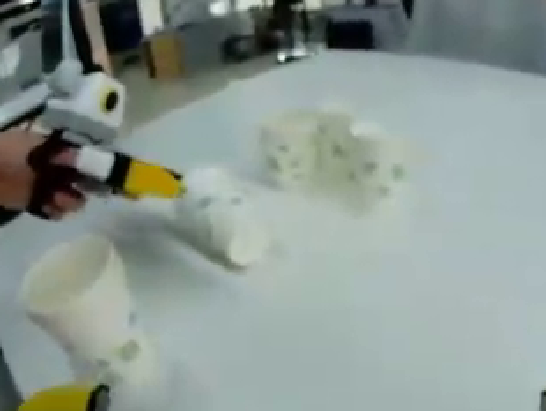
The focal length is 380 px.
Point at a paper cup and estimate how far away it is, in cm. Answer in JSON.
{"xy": [287, 138], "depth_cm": 39.9}
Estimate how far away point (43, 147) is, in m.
0.266
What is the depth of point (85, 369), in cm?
24.2
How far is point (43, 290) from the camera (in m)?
0.192
